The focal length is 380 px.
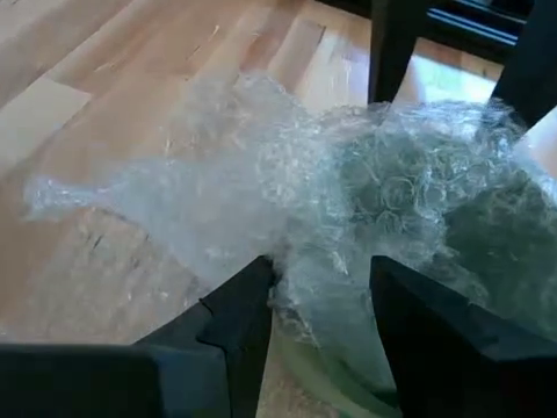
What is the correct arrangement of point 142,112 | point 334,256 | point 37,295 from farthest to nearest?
point 142,112
point 37,295
point 334,256

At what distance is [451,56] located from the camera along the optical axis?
35.0 centimetres

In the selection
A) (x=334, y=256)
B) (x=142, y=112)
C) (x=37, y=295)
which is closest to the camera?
(x=334, y=256)

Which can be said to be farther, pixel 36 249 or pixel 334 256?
pixel 36 249

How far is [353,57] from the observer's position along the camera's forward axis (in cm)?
32.0

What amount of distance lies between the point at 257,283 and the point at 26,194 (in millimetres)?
171

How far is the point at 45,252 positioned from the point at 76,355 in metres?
0.177

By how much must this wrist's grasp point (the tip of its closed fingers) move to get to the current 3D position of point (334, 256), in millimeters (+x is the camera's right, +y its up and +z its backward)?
(8, 5, -11)

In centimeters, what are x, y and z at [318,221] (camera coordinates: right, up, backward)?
(1.3, -0.4, -12.7)

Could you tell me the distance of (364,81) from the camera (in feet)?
0.991

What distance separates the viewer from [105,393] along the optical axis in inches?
1.41

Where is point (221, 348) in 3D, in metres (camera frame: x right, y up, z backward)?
(-0.009, -0.022, -0.060)

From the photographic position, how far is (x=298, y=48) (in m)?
0.313

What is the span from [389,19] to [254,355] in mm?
109

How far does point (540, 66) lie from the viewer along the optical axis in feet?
0.415

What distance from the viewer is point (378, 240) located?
0.126m

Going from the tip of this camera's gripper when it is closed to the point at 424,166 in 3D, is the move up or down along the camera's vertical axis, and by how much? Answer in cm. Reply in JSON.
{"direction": "up", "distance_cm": 3.5}

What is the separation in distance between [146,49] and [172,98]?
56 mm

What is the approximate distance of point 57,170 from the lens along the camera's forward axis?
0.684 ft

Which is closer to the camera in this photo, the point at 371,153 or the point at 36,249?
the point at 371,153

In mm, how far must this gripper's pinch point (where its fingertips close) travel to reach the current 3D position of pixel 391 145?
56

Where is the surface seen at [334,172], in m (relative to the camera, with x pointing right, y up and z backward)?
(0.020, 0.013, -0.134)

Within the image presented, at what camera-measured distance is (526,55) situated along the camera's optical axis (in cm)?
12.9

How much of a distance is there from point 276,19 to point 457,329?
1.084 ft

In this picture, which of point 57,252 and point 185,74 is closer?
point 57,252

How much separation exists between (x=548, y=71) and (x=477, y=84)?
233 mm

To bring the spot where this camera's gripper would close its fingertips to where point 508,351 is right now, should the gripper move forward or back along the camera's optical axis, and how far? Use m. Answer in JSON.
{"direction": "back", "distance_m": 0.054}
